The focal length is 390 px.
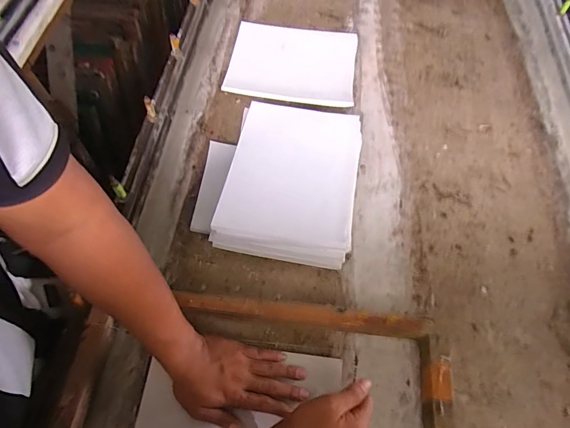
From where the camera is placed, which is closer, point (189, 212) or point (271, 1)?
point (189, 212)

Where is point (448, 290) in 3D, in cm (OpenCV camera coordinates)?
(26.8, 12.6, 62.7)

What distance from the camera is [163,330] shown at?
1.500 ft

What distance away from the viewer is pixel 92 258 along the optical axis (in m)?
0.382

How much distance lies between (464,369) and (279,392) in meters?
0.279

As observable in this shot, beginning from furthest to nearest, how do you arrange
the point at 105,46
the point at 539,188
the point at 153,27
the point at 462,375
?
the point at 153,27, the point at 105,46, the point at 539,188, the point at 462,375

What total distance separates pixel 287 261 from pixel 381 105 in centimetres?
44.2

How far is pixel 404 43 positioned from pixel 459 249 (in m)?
0.545

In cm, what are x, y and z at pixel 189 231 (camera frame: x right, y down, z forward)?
(-16.1, 3.2, 66.7)

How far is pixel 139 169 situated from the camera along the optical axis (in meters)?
0.699

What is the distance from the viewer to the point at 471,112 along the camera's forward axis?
2.765 ft

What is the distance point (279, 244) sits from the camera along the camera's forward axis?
1.999 ft

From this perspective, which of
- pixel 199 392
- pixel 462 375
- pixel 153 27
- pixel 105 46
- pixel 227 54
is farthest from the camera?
pixel 153 27

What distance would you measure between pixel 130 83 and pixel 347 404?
1.390 metres

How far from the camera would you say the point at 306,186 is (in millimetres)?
654

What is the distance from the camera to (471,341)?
0.581 meters

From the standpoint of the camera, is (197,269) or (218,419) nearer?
(218,419)

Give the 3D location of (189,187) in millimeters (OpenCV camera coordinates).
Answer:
(-173, -46, 720)

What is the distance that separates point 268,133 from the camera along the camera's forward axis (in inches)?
27.68

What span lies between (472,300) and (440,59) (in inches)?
23.05

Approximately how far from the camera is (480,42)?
94.4 centimetres

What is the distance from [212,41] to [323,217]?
0.529m
